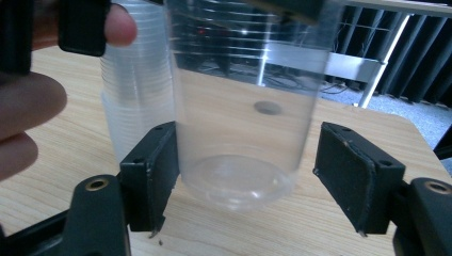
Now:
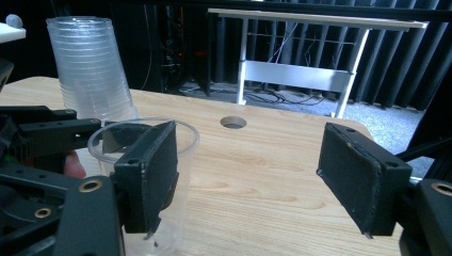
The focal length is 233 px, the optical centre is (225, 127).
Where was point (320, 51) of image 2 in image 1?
[349, 37]
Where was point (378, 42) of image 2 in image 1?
[416, 29]
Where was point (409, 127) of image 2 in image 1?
[437, 125]
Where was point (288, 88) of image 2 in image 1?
[309, 74]
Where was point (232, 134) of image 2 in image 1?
[267, 121]
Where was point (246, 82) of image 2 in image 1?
[267, 65]
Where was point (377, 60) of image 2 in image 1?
[411, 50]
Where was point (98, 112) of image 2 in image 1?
[137, 88]
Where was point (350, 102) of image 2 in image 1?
[375, 94]
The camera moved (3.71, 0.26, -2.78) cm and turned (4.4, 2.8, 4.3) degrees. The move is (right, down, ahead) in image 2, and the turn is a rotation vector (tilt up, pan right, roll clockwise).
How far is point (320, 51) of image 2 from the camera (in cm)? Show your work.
In image 1: (349, 37)
Lens distortion: small
With the camera's turn undone = (349, 37) rotated by (-4.4, -2.8, -4.3) degrees = (326, 51)
Parallax in x = 326 - 320 = 6 px, too small to triangulate
Depth ≈ 188.7 cm
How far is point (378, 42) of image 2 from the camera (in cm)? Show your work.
In image 1: (416, 29)
Lens distortion: small
With the camera's turn undone = (416, 29) rotated by (-4.4, -2.8, -4.3) degrees = (386, 40)
Parallax in x = 386 - 378 = 8 px, too small to triangulate
Depth ≈ 180.6 cm
